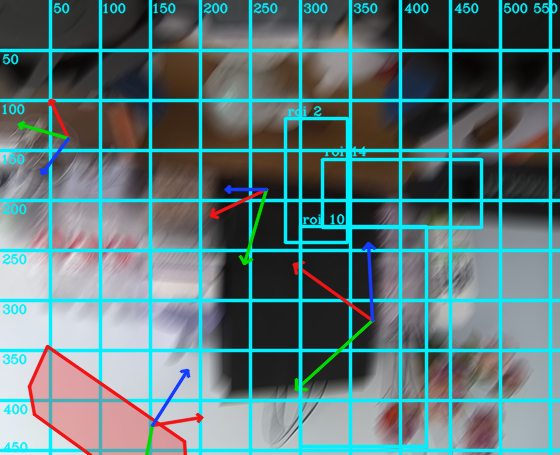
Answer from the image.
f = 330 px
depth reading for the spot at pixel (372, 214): 23 inches.
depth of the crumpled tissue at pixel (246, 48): 8 inches.
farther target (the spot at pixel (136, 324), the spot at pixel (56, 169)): The spot at pixel (136, 324).
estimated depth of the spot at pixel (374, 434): 23 inches.
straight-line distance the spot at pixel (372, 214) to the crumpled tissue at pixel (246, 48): 17 inches.
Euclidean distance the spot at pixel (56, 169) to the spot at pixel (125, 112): 13 inches.
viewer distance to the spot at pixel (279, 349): 19 inches.
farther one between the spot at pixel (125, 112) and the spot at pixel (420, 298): The spot at pixel (420, 298).
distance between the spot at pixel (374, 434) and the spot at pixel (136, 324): 21 inches.
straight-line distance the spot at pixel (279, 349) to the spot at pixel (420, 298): 10 inches.
